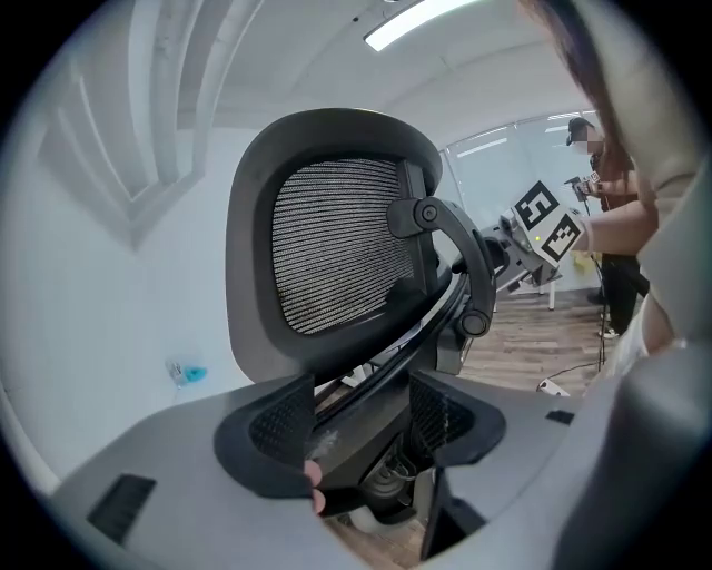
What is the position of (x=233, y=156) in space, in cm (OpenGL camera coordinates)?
(-91.1, 94.6, -87.2)

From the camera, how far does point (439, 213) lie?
0.117 m

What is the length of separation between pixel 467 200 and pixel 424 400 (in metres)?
2.642

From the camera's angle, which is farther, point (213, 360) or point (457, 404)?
point (213, 360)

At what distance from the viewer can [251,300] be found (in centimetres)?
9.5

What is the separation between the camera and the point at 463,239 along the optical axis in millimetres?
111

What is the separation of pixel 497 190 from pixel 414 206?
2.598 metres

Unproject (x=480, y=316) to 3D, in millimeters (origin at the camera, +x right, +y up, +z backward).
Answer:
(92, -23, -109)

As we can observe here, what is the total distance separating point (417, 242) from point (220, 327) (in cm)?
121.1

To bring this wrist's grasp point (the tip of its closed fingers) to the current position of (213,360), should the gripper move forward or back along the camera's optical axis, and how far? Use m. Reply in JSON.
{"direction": "forward", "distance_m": 0.710}

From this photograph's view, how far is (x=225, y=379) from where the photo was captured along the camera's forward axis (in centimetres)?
85.9

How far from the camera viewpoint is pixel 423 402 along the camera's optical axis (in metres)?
0.071

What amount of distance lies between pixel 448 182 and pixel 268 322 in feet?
8.796

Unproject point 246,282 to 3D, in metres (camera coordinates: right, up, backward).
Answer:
(-0.070, 0.002, -0.094)

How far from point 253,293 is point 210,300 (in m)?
1.128

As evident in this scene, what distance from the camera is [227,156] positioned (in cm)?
84.3

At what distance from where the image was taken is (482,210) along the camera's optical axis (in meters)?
1.852

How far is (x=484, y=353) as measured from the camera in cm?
125.1

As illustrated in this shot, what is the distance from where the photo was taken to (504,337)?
1.290 meters

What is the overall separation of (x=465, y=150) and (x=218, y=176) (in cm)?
271.5

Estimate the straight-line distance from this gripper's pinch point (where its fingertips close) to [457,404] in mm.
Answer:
67
